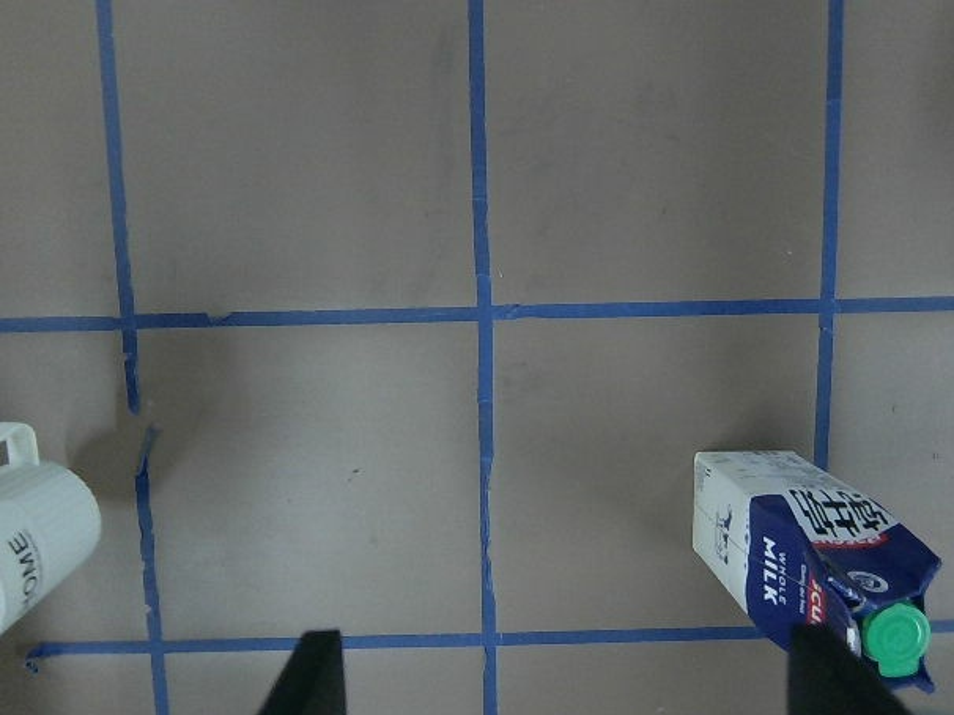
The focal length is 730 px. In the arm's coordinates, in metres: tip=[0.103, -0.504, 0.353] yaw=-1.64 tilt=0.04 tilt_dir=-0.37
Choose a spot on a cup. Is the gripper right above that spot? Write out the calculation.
Cup: at (51, 520)
Spot straight below the gripper: (520, 421)
Error right in the picture ≈ -0.281 m
Error up in the picture ≈ -0.041 m
Picture right, in the arm's axes = (cos(yaw), sin(yaw)) = (cos(-1.64), sin(-1.64)) = (-0.069, -0.998)
Picture up, in the arm's axes = (-sin(yaw), cos(yaw)) = (0.998, -0.069)
Move = error right · picture right + error up · picture up = -0.281 · (-0.069, -0.998) + (-0.041) · (0.998, -0.069) = (-0.022, 0.283) m
Target = tip + move = (0.103, -0.504) + (-0.022, 0.283) = (0.081, -0.221) m
Distance to move = √((-0.022)² + 0.283²) = 0.284 m
Lined up (within 0.02 m)? 0.284 ≥ 0.02, so no
